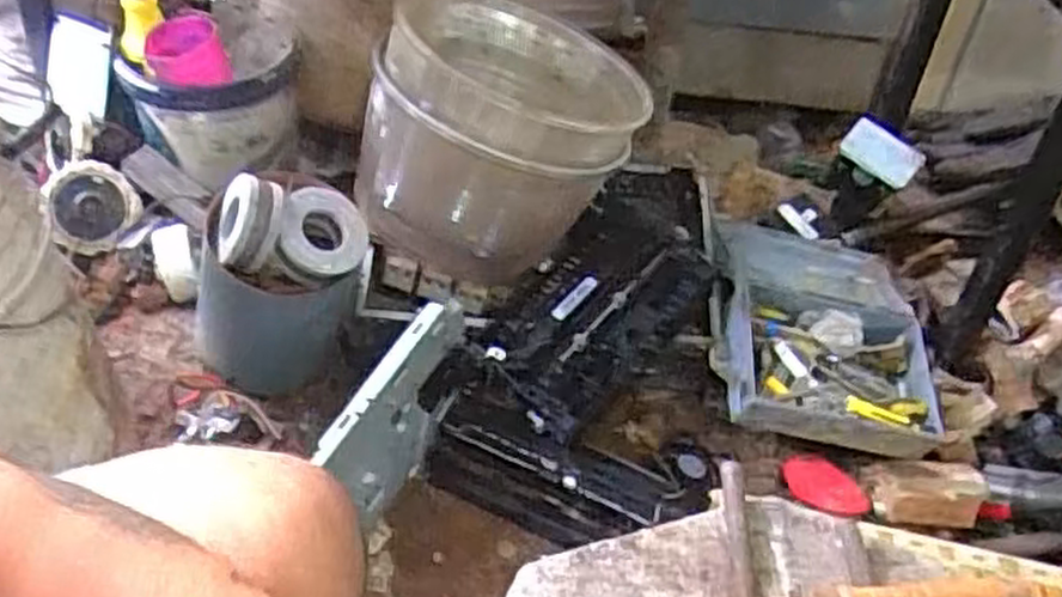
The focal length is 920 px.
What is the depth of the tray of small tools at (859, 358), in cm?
106.7
